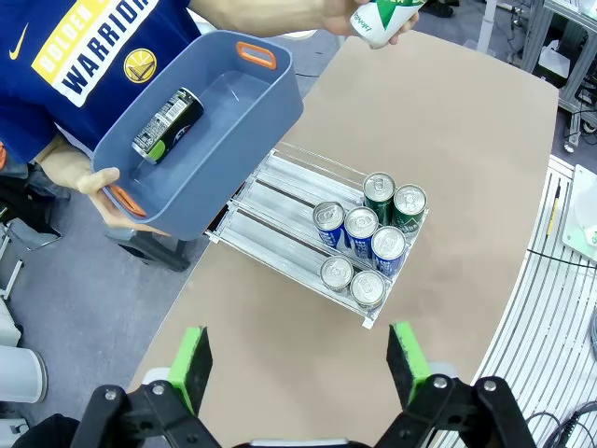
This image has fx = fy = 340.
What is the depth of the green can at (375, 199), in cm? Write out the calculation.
Actual size ≈ 4.2 cm
Edges: (365, 199), (392, 199)
Apparent size = 392 - 365 = 27 px
Distance from the camera = focal length · actual size / apparent size = 340 · 4.2 / 27 = 52.9 cm
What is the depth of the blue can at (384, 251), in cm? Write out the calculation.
Actual size ≈ 4.9 cm
Edges: (372, 251), (405, 251)
Apparent size = 405 - 372 = 33 px
Distance from the camera = focal length · actual size / apparent size = 340 · 4.9 / 33 = 50.5 cm
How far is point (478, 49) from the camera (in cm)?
148.0
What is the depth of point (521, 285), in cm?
65.4
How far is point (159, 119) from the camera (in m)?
0.438
